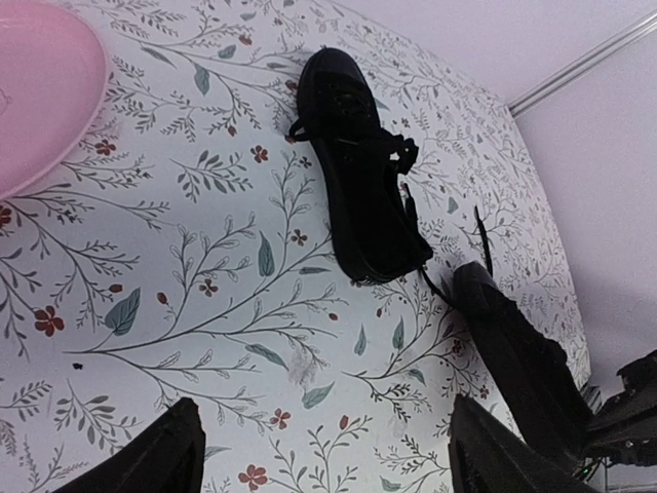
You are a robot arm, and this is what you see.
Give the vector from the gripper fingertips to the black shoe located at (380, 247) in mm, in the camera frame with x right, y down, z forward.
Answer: (42, -48, 171)
